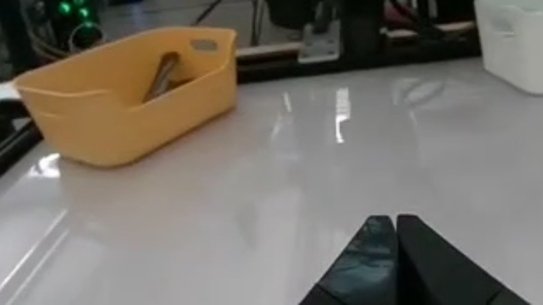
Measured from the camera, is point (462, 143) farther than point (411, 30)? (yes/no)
No.
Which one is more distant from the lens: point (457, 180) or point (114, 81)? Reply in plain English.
Between point (114, 81) and point (457, 180), the one that lies farther from the camera is point (114, 81).
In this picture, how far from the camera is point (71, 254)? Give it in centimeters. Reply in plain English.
Point (71, 254) appears at a camera distance of 43.6 centimetres.
